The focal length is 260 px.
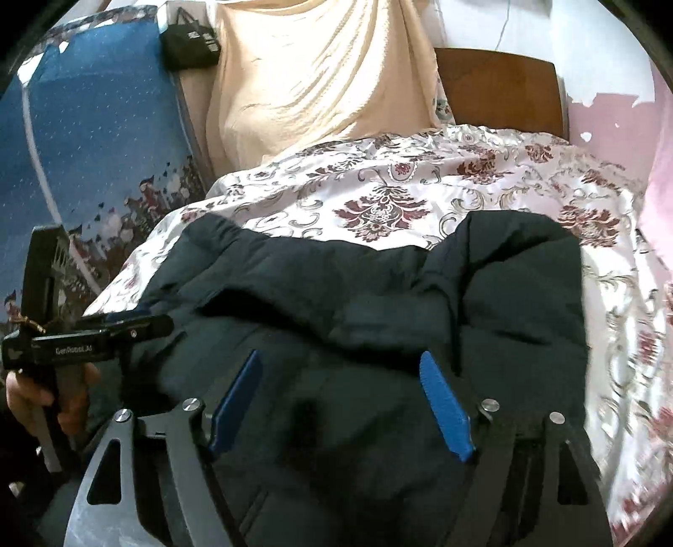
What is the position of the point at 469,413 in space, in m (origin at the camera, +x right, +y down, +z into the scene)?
(0.042, 0.041, 0.068)

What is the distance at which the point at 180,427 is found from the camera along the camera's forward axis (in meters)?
0.060

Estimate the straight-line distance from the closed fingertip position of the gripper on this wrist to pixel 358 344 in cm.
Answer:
2.1

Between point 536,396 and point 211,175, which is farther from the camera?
point 211,175

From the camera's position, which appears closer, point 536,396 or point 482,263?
point 536,396

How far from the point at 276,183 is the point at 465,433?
0.617 m

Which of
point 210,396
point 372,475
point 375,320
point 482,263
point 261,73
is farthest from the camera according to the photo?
point 261,73

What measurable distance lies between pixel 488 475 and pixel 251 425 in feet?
0.371

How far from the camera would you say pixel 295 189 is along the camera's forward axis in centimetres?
48.5

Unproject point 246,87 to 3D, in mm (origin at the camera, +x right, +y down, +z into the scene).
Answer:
(-456, -976, 950)

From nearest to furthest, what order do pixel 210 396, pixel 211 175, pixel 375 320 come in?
pixel 210 396 < pixel 375 320 < pixel 211 175

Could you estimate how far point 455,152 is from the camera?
724 mm

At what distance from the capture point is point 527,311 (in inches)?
5.76

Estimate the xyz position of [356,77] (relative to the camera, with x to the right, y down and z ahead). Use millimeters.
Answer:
(80, -898, 858)

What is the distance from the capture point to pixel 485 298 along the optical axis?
16.5 cm

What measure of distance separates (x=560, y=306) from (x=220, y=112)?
55.89 inches

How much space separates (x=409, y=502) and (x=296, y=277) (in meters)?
0.161

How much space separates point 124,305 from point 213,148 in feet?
3.673

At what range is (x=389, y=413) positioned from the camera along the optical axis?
0.378 feet

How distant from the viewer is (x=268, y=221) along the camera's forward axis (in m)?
0.452

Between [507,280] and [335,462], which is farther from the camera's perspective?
[507,280]

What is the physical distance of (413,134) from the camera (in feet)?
3.276

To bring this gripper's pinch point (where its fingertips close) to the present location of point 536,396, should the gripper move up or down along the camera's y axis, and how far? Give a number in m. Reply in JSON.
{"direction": "down", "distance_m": 0.027}

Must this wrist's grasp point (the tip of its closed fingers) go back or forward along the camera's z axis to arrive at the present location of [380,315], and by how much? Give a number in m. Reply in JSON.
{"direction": "forward", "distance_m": 0.031}

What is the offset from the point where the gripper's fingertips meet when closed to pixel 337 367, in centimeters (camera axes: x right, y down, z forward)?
(-0.2, 1.1, 1.6)

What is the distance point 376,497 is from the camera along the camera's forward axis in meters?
0.090

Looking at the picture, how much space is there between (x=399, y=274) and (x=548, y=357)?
126 millimetres
